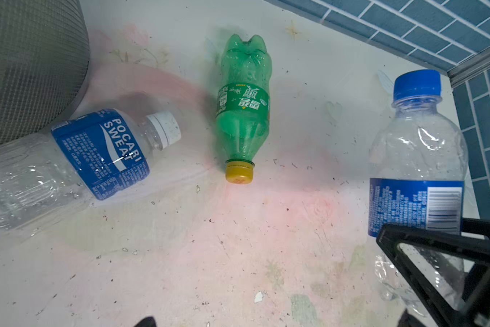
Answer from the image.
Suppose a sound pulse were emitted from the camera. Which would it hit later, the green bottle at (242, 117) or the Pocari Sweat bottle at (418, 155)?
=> the green bottle
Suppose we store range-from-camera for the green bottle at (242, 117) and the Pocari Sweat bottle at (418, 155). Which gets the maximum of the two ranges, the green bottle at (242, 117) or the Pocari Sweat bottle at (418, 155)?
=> the green bottle
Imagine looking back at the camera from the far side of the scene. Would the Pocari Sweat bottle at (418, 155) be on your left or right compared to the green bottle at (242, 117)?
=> left
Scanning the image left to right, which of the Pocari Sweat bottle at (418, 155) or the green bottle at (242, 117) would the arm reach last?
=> the Pocari Sweat bottle
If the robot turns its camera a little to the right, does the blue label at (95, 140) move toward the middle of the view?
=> no
